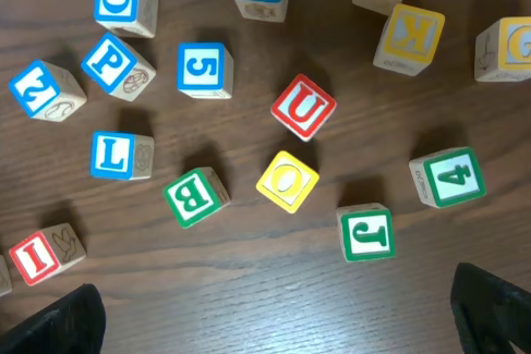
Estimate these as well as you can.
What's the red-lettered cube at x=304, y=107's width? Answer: Approximately 30 millimeters
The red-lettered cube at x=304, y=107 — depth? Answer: Approximately 218 millimeters
